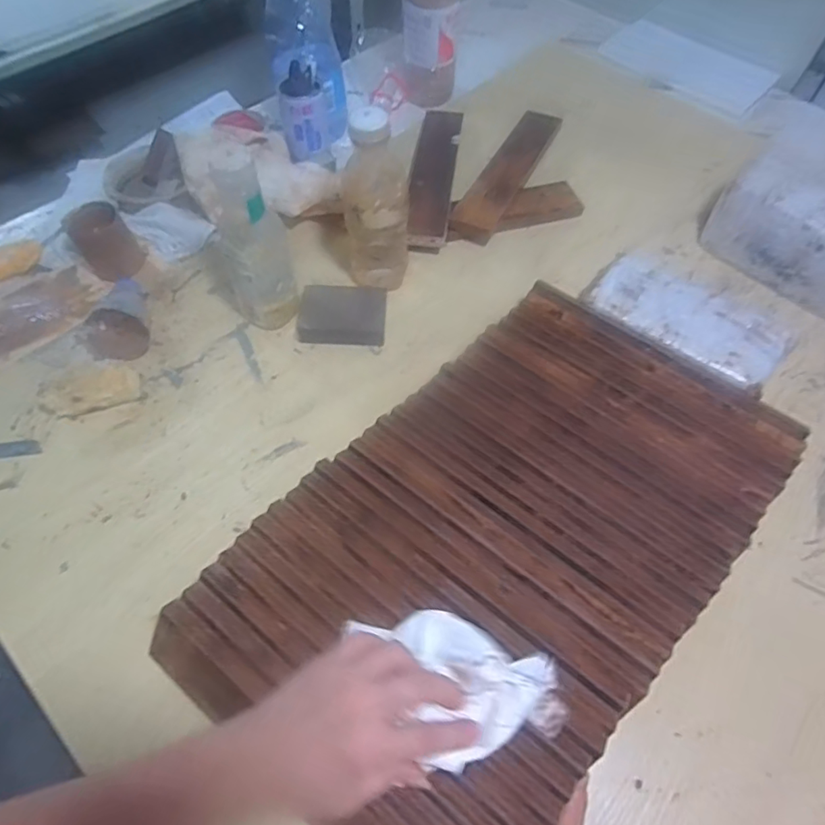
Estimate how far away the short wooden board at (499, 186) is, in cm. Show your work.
Endpoints: (544, 113), (462, 239)
Actual span ~ 21.5 cm
Span in pixels = sqrt((544 - 462)**2 + (239 - 113)**2) = 150 px
Focal length ~ 530 px
Distance = focal length * actual span / span in pixels = 530 * 21.5 / 150 = 76.0 cm
